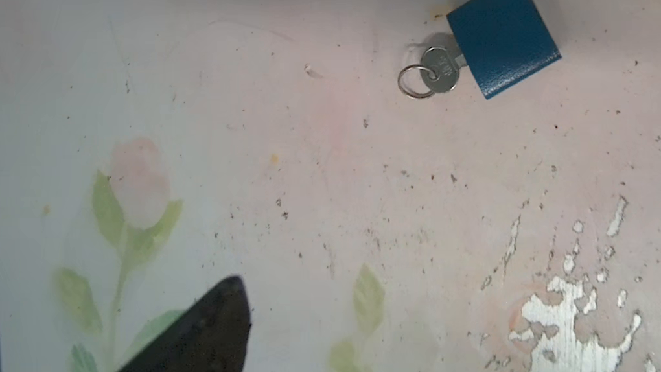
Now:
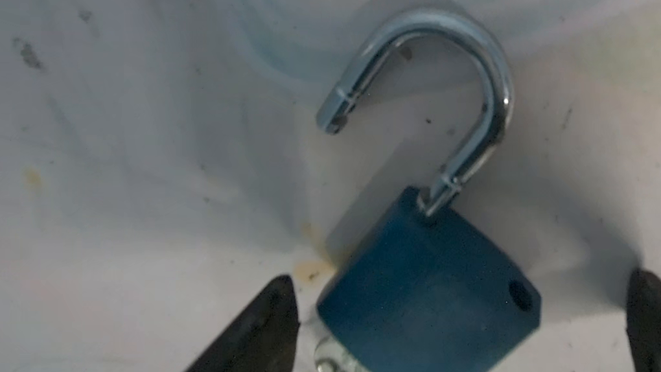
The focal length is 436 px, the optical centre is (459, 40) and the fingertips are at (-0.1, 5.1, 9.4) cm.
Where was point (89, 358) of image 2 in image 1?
[265, 29]
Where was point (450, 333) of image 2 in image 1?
[515, 41]
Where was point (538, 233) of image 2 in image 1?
[571, 28]
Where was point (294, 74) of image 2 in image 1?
out of view
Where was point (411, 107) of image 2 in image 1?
out of view
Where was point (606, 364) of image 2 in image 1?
[577, 125]
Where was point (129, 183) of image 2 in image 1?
out of view
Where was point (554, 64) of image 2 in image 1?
out of view
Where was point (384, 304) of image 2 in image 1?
[488, 15]
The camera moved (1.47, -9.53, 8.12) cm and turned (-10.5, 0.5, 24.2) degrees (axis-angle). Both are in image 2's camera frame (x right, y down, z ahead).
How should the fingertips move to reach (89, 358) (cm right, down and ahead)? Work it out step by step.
In image 1: (265, 29)
Lens distortion: small
Corrected for the turn = (265, 29) rotated by (10.5, -0.5, -24.2) degrees = (256, 33)
Parallax in y = 33 − 358 = -325 px
Pixels from centre = 33 − 40 = -7 px
Depth = (focal length × move down − pixels from centre × move ahead) ÷ parallax = (436 × (-9.53) − (-7) × 8.12) ÷ (-325) = (-4155.08 − (-56.84)) ÷ (-325) = -4098.24 ÷ (-325) = 12.6 cm
Right of the camera ≈ -10.8 cm
Down from the camera ≈ 8.6 cm
From the fingertips = (right, down, depth) − fingertips = (-10.8, 8.6, 12.6) − (-0.1, 5.1, 9.4) = (-10.7, 3.5, 3.2) cm
Between the fingers? no
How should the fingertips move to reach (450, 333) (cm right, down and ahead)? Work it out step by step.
In image 1: (515, 41)
Lens distortion: small
Corrected for the turn = (515, 41) rotated by (10.5, -0.5, -24.2) degrees = (491, -60)
Parallax in y = -60 − 333 = -393 px
Pixels from centre = -60 − 40 = -100 px
Depth = (focal length × move down − pixels from centre × move ahead) ÷ parallax = (436 × (-9.53) − (-100) × 8.12) ÷ (-393) = (-4155.08 − (-812)) ÷ (-393) = -3343.08 ÷ (-393) = 8.5 cm
Right of the camera ≈ -0.2 cm
Down from the camera ≈ 5.3 cm
From the fingertips = (right, down, depth) − fingertips = (-0.2, 5.3, 8.5) − (-0.1, 5.1, 9.4) = (-0.1, 0.2, -0.9) cm
Between the fingers? yes
